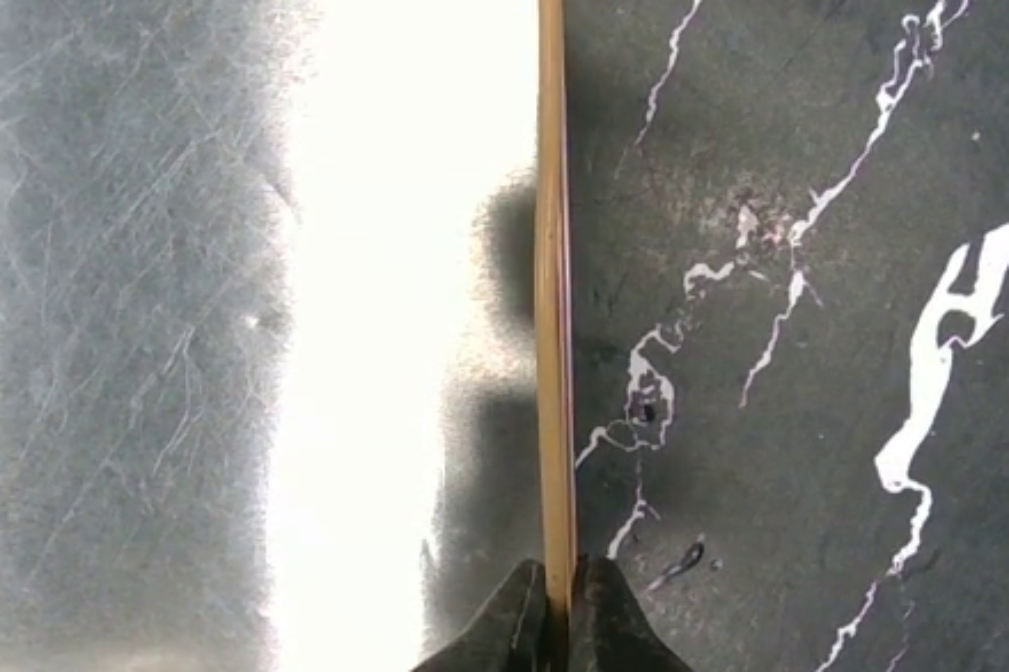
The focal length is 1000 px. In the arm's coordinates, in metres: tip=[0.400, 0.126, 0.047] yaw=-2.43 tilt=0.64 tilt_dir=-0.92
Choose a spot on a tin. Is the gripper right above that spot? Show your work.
Tin: pixel (209, 363)
Going straight down, the gripper lands at: (558, 524)
Gap right in the picture ≈ -0.058 m
Gap up in the picture ≈ 0.029 m
Picture right, in the arm's axes = (cos(yaw), sin(yaw)) = (cos(-2.43), sin(-2.43)) = (-0.757, -0.653)
Picture up, in the arm's axes = (-sin(yaw), cos(yaw)) = (0.653, -0.757)
Move = gap right × picture right + gap up × picture up = -0.058 × (-0.757, -0.653) + 0.029 × (0.653, -0.757) = (0.063, 0.016) m
New position = tip + move = (0.400, 0.126) + (0.063, 0.016) = (0.463, 0.142) m
Length of the move = √(0.063² + 0.016²) = 0.065 m
Lined up (within 0.02 m)? 0.065 ≥ 0.02, so no
